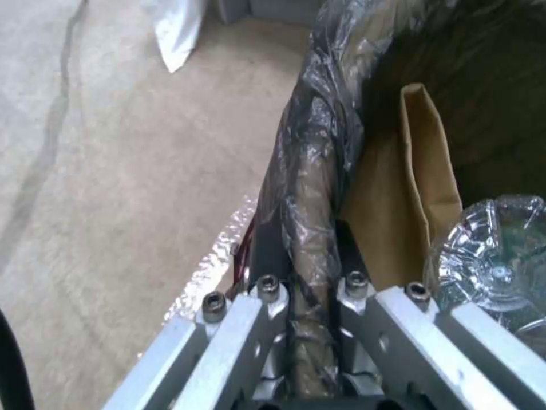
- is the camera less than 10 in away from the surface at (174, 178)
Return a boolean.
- false
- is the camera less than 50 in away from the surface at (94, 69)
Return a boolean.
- true
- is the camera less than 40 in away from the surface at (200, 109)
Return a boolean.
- true
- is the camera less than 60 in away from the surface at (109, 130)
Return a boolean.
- true
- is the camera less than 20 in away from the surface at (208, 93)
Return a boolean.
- false
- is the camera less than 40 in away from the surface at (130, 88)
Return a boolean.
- true
